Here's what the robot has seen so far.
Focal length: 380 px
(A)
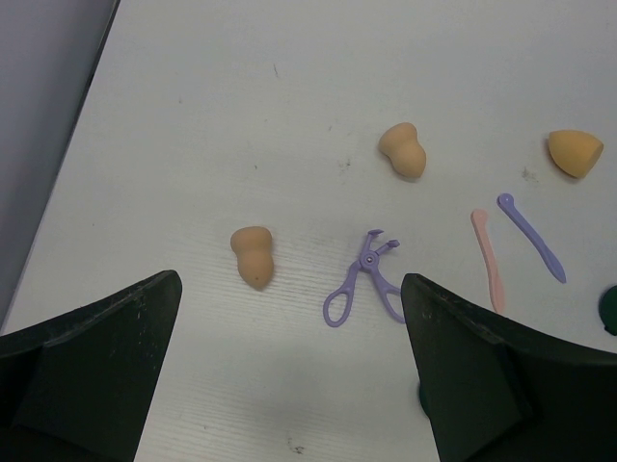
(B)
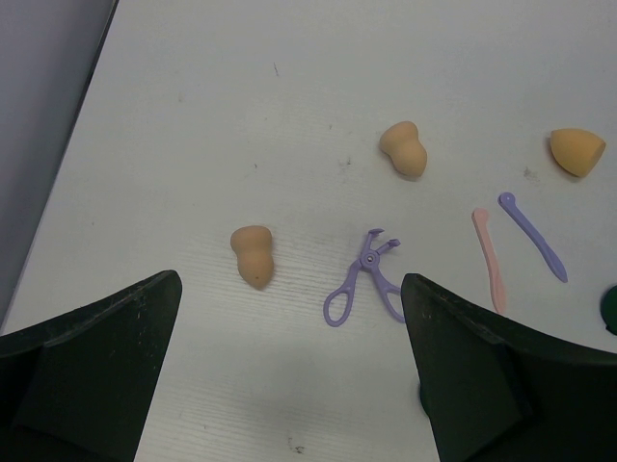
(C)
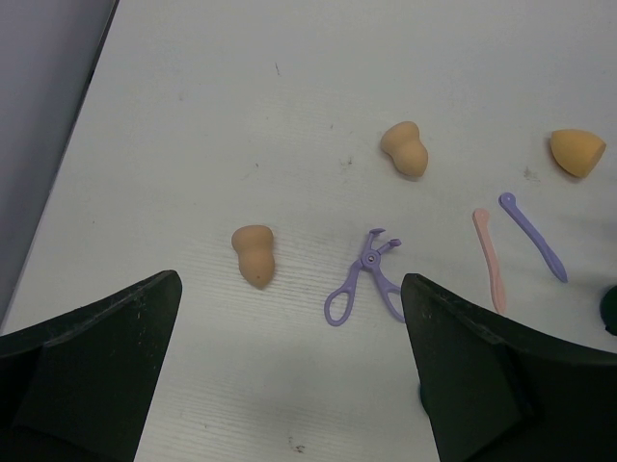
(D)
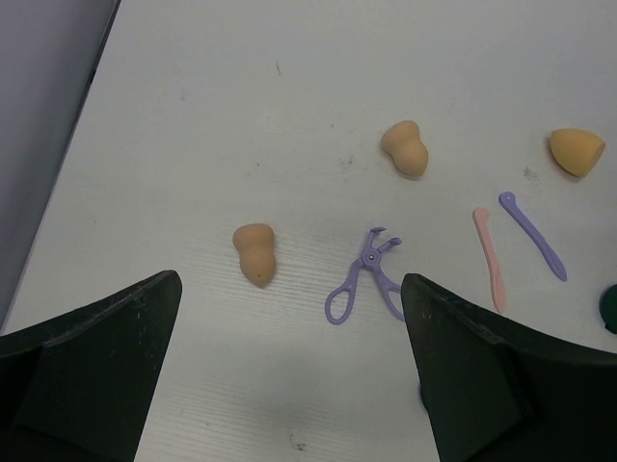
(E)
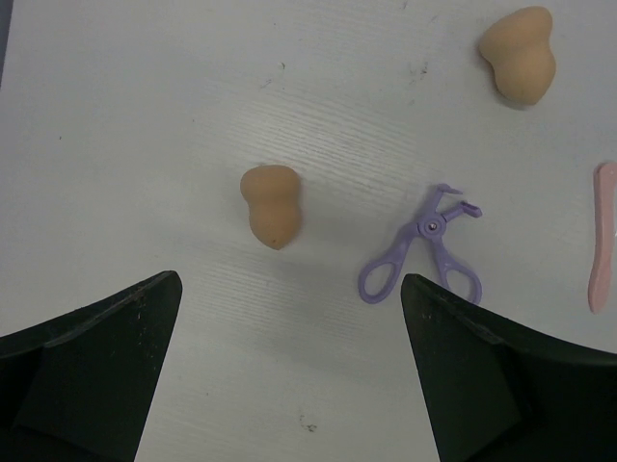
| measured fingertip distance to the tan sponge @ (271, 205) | 9.8 centimetres |
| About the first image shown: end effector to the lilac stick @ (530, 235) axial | 16.1 centimetres |
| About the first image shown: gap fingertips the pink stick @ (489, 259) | 29.1 centimetres |
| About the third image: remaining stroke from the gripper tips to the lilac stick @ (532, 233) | 16.2 centimetres |
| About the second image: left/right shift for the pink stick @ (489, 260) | 18.7 centimetres to the right |
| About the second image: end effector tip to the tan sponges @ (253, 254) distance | 19.0 centimetres |
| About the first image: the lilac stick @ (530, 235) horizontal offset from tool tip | 23.5 centimetres to the right |
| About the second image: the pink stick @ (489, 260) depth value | 36.8 centimetres |
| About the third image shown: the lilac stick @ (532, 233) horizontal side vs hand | right |
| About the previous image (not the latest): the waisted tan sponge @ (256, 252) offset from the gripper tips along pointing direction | 12.0 centimetres |
